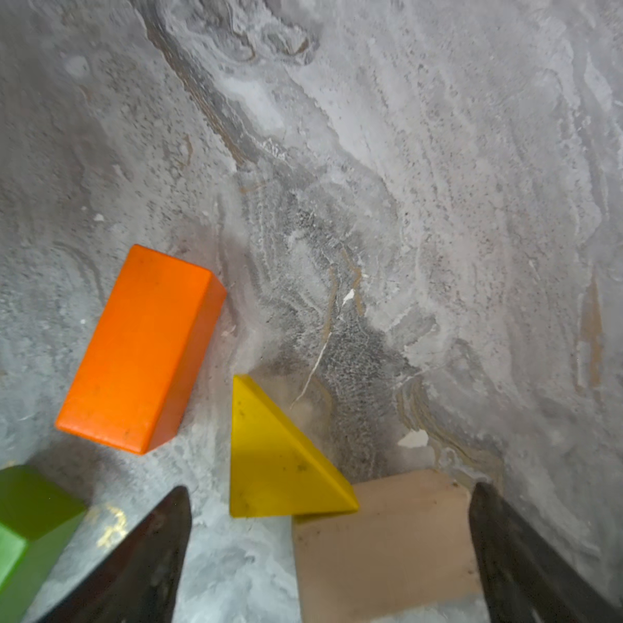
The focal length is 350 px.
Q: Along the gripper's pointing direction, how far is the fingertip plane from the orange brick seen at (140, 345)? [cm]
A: Close to 3.1 cm.
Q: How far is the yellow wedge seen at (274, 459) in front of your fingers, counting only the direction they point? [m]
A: 0.015 m from the fingertips.
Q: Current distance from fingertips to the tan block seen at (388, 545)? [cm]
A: Roughly 2.9 cm.
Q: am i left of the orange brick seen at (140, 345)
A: no
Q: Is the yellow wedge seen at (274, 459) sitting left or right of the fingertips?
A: For the yellow wedge seen at (274, 459), it's left.
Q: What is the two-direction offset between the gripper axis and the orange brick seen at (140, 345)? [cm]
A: Move 6.2 cm left and 2.8 cm up.
